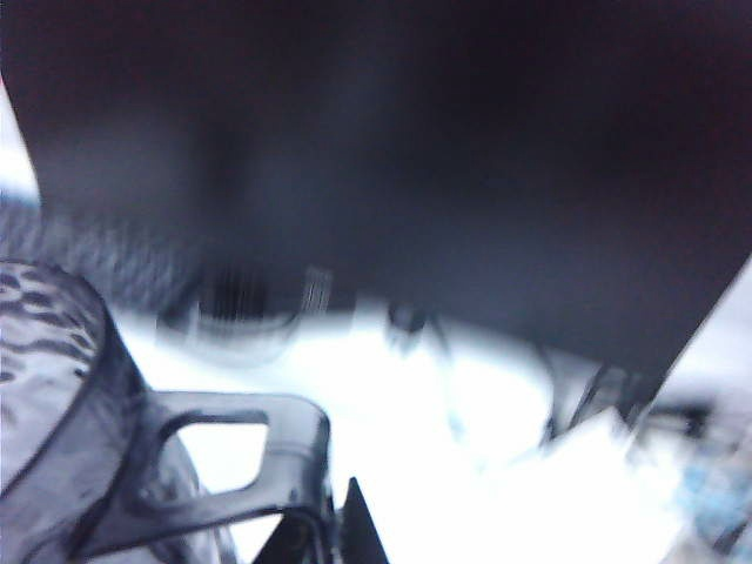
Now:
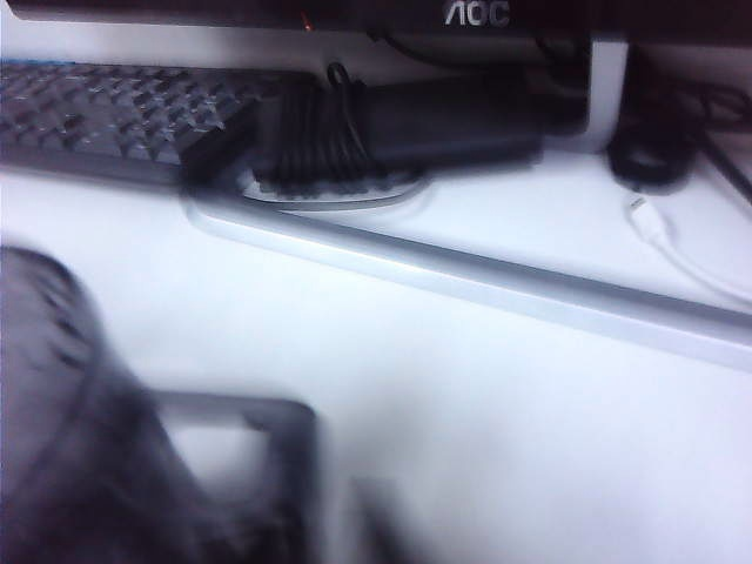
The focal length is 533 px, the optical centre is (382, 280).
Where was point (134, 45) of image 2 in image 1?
hidden
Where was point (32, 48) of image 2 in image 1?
[15, 189]
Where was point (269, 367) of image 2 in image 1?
[206, 461]
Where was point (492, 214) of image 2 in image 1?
[320, 373]
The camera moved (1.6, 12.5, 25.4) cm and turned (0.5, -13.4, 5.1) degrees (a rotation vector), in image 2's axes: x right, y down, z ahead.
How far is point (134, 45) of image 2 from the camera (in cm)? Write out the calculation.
Match in image 1: hidden, so can't triangulate
Depth by eye ≈ 40.0 cm
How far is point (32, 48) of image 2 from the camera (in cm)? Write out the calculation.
Match in image 1: (15, 189)
Lens distortion: small
With the camera's turn undone = (15, 189) rotated by (-0.5, 13.4, -5.1) degrees = (171, 228)
Disparity in y = 228 - 48 = 180 px
Pixels from centre = 228 - 280 = -52 px
Depth = (focal length × move down - pixels from centre × move ahead) / disparity = (533 × 12.5 - (-52) × 25.4) / 180 = (6662.5 - (-1320.8)) / 180 = 7983.3 / 180 = 44.4 cm
